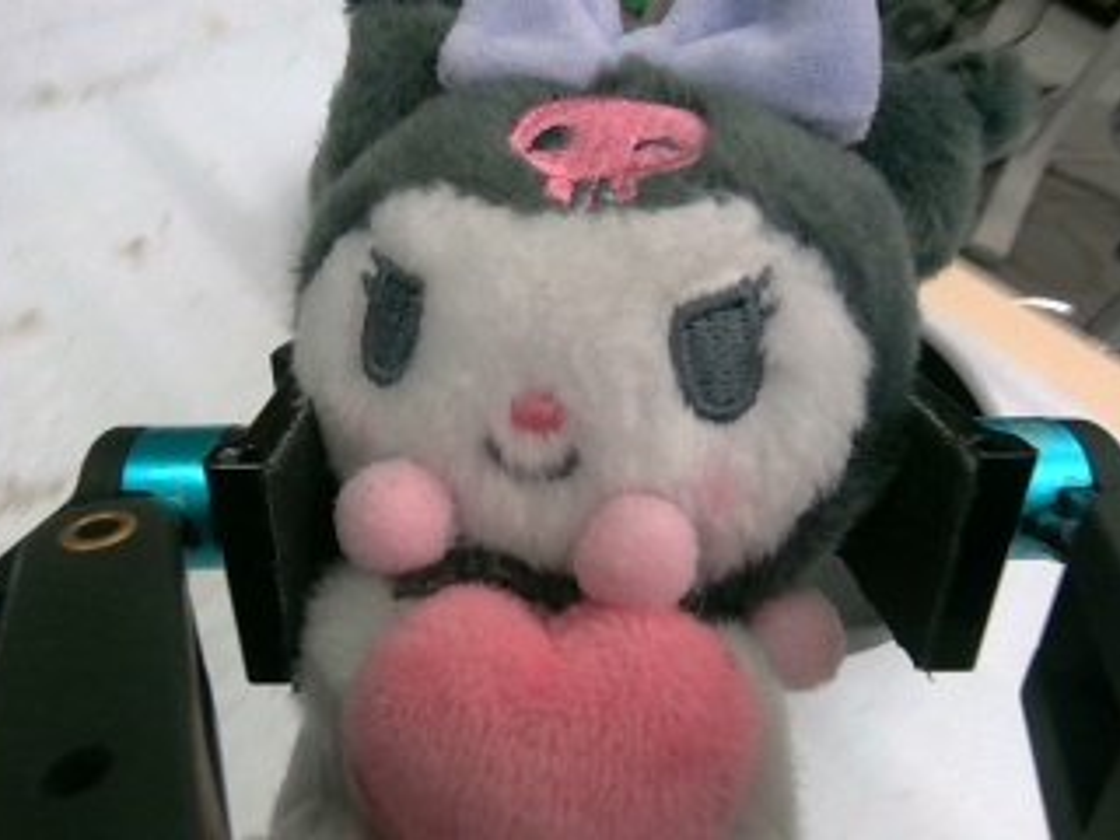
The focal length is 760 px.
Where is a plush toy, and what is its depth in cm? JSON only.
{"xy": [645, 201], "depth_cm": 7.4}
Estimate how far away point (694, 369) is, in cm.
7.2
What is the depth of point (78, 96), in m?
0.360
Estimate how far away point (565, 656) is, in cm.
6.6
